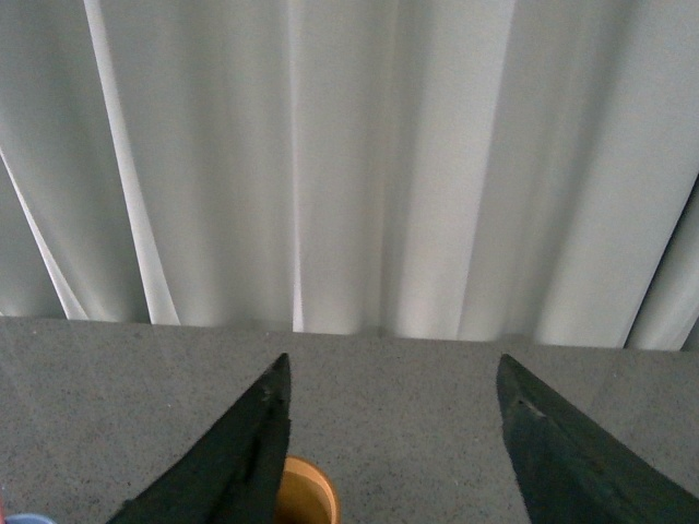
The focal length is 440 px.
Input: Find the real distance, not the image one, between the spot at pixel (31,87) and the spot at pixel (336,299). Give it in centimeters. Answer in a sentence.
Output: The distance separating the spot at pixel (31,87) and the spot at pixel (336,299) is roughly 40.5 cm.
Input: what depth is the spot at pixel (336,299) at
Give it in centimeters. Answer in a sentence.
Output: From where the picture was taken, the spot at pixel (336,299) is about 56.9 cm away.
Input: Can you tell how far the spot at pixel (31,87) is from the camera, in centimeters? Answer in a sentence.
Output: Along the camera's viewing axis, the spot at pixel (31,87) is 44.2 cm out.
